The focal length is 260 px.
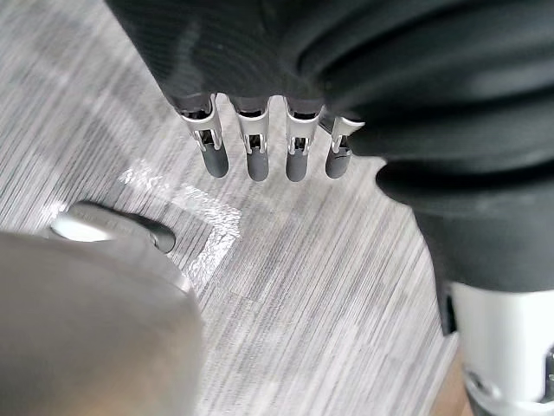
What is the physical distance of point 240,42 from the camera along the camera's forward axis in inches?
2.61

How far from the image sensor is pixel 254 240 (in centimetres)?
60.5

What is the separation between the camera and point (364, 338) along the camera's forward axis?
0.773 m

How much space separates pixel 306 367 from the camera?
2.307 feet

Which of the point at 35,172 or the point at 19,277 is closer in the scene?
the point at 19,277

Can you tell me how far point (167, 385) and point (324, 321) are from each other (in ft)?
2.000

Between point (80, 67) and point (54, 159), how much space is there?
172 mm

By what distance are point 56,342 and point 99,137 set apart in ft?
1.607

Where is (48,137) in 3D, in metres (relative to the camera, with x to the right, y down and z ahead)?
(-0.426, -0.147, 0.456)

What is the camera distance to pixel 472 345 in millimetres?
79

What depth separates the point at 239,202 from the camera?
1.906ft

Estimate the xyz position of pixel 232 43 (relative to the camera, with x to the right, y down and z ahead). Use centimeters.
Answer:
(-1.4, -4.6, 6.7)

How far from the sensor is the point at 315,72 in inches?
2.51

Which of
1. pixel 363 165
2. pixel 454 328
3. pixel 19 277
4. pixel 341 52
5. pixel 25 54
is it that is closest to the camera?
pixel 341 52

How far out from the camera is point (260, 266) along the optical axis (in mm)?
618

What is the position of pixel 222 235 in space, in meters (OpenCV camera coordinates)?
(-0.142, 0.036, 0.575)

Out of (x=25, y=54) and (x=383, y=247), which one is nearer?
(x=25, y=54)

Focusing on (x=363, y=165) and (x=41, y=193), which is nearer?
(x=41, y=193)

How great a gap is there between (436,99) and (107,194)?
1.907 feet

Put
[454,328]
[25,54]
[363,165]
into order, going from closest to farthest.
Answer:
1. [454,328]
2. [25,54]
3. [363,165]

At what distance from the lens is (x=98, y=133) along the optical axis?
480 millimetres

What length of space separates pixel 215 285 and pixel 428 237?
1.864 ft

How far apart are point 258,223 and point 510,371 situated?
0.544 metres
